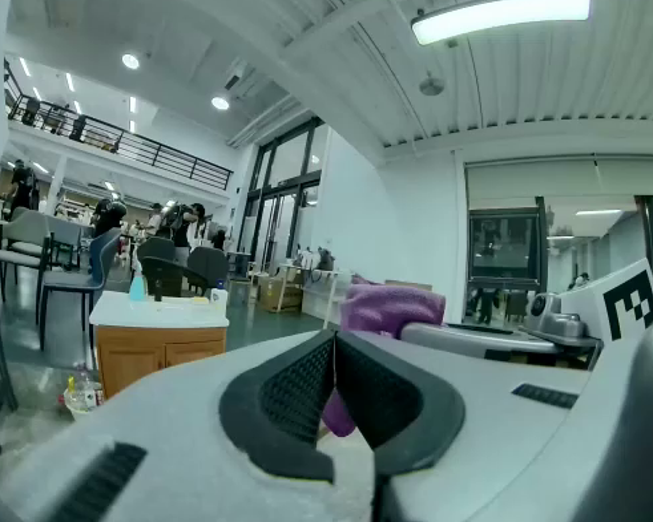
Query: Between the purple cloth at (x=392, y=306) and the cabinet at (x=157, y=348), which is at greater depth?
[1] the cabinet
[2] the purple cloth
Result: 1
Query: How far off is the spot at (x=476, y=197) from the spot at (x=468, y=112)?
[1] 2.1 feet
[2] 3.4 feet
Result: 2
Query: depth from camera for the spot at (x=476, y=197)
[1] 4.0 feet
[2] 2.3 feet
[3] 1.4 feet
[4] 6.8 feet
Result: 4
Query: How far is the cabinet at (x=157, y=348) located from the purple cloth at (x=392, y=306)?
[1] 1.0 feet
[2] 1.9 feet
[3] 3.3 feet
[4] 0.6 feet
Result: 3
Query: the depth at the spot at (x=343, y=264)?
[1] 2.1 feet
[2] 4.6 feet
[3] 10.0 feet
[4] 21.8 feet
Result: 3
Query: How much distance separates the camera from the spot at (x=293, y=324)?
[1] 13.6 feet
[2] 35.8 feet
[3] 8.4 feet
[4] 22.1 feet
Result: 3
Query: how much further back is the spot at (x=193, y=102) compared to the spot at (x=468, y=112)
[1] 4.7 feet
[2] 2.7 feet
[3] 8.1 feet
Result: 3
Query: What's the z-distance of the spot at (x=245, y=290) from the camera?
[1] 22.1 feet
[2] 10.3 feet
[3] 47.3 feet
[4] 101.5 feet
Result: 2
